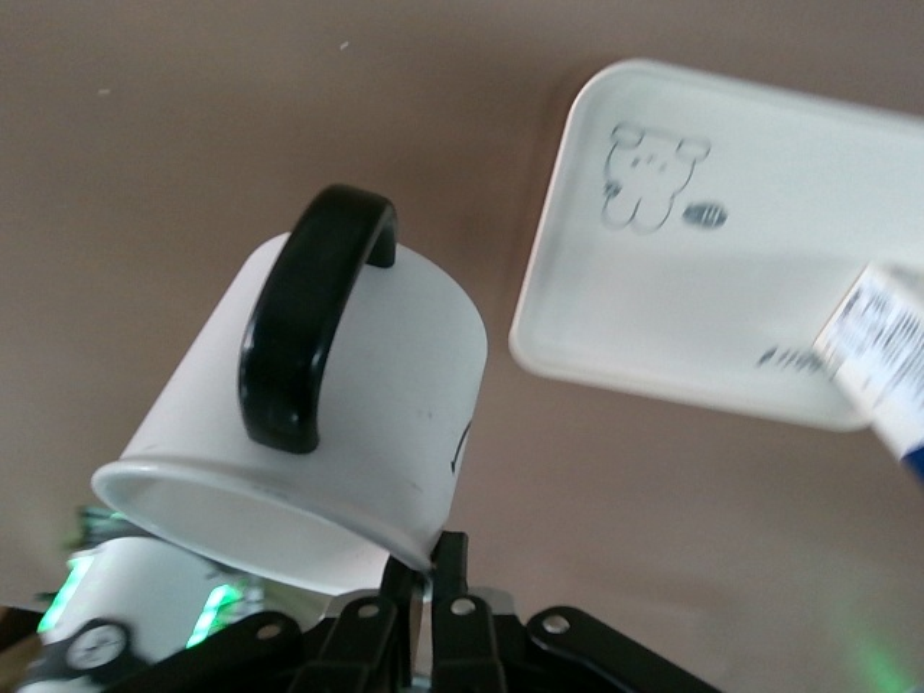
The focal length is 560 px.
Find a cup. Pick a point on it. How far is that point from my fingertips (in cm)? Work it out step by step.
Where the fingertips would meet: at (431, 564), depth ≈ 16.4 cm
Cup: at (312, 417), depth ≈ 11.4 cm
Ahead = object depth − fingertip depth = 11.4 − 16.4 = -5.0 cm
Right of the fingertips ≈ -2.1 cm
Down from the fingertips ≈ -4.9 cm
Distance = √(ahead² + right² + down²) = √((-5.0)² + (-2.1)² + (-4.9)²) = 7.3 cm
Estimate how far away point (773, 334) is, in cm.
40.1
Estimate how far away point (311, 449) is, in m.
0.124
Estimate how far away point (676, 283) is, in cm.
38.3
